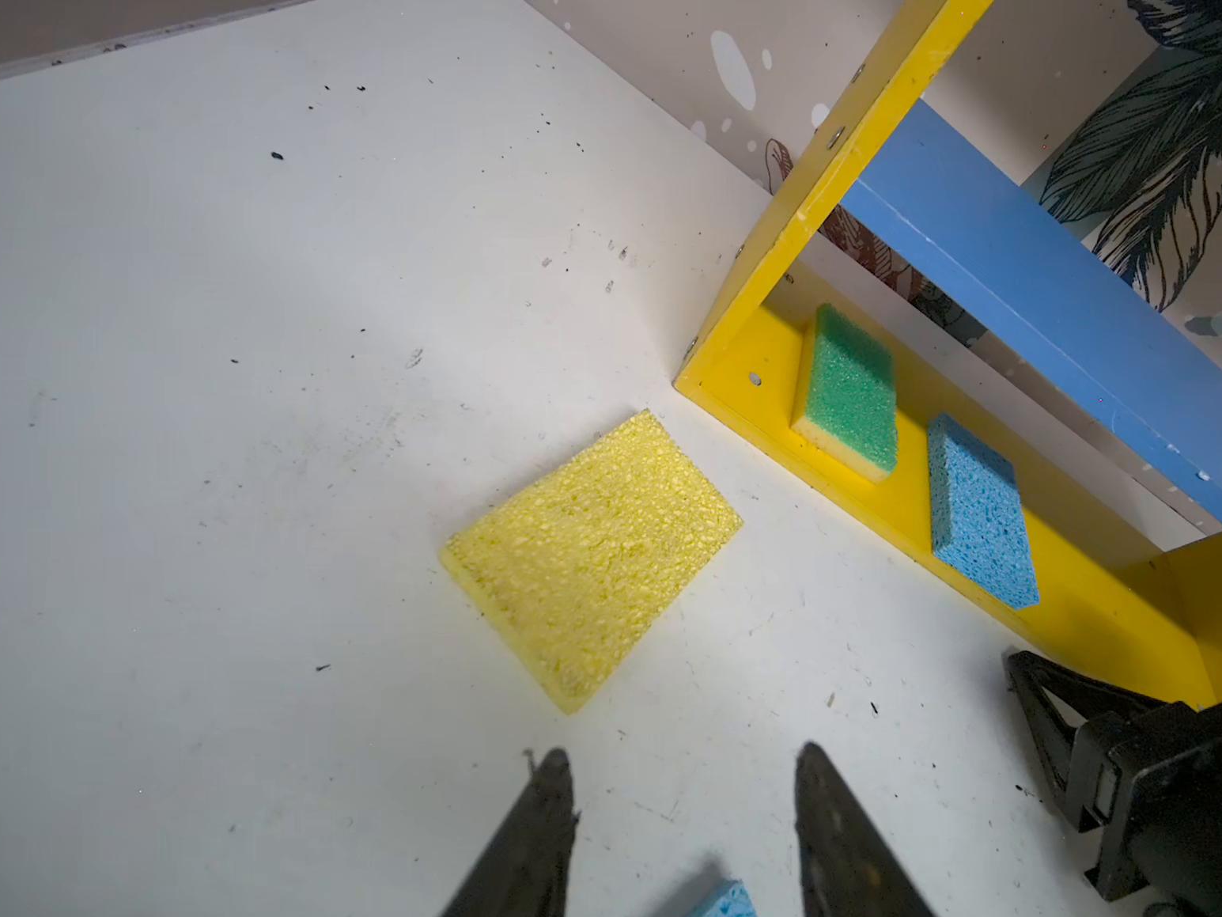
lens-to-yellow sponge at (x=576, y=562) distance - 8.6 inches
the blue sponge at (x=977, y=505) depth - 14.6 inches
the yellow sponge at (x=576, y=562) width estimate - 2.9 inches
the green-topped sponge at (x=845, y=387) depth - 14.0 inches
